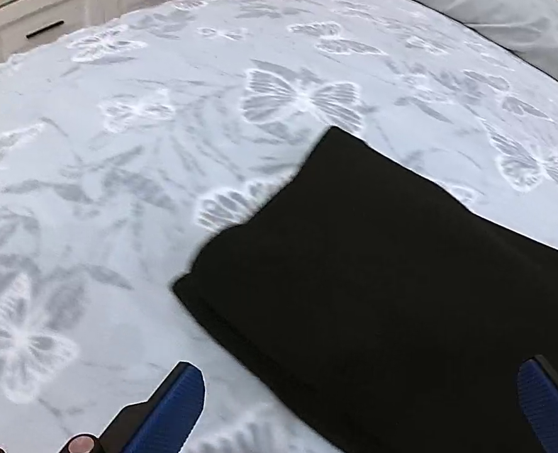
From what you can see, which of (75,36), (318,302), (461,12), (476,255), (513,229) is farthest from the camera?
(461,12)

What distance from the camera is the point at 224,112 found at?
326 mm

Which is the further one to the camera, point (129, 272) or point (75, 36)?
point (75, 36)

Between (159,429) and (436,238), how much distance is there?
196 millimetres

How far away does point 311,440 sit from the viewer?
162 mm

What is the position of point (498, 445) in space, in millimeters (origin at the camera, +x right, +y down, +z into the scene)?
(106, 111, 149)

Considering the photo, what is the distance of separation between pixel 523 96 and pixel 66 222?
62.1cm

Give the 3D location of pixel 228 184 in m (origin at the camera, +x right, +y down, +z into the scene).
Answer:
(-0.035, -0.029, 0.268)

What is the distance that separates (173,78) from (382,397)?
334 millimetres

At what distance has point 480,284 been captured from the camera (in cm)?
20.7

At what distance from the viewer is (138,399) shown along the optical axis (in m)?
0.166

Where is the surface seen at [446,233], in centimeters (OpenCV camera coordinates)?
(10.5, 0.4, 22.7)

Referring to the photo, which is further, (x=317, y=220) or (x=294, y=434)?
(x=317, y=220)

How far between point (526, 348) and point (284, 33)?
0.463 m

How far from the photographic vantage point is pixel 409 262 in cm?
21.3

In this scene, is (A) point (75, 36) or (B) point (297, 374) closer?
(B) point (297, 374)

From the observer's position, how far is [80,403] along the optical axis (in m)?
0.159

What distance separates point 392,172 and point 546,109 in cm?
45.1

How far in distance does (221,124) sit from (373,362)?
225 millimetres

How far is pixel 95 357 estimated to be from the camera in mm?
176

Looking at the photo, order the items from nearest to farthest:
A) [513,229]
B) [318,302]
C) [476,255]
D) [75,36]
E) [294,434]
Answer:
[294,434], [318,302], [476,255], [513,229], [75,36]

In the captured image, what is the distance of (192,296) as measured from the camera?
0.203 metres

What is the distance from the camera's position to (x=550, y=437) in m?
0.069
